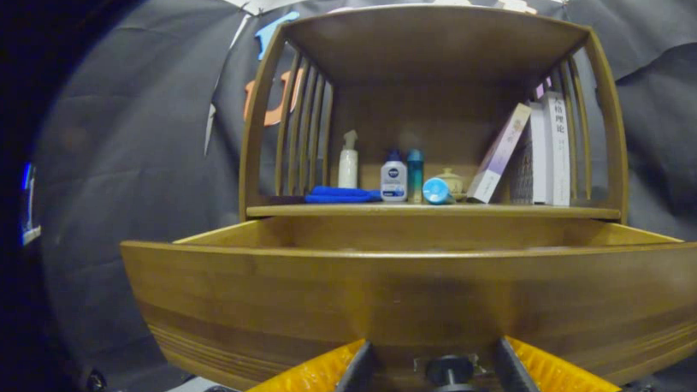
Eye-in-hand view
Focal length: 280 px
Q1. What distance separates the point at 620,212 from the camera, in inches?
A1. The camera is separated from the point at 620,212 by 9.1 inches.

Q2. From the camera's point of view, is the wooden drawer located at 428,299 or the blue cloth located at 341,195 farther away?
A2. Of the pair the blue cloth located at 341,195 and the wooden drawer located at 428,299, the one farther out is the blue cloth.

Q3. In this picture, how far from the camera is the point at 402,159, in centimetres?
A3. The range from the camera to the point at 402,159 is 68.0 centimetres.

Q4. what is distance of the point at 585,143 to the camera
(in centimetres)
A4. In this image, the depth of the point at 585,143 is roughly 33.6 centimetres.

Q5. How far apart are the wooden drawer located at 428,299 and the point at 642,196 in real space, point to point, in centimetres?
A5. The vector from the wooden drawer located at 428,299 to the point at 642,196 has a length of 101.2 centimetres.

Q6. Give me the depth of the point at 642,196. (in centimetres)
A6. The distance from the camera to the point at 642,196 is 52.3 centimetres.

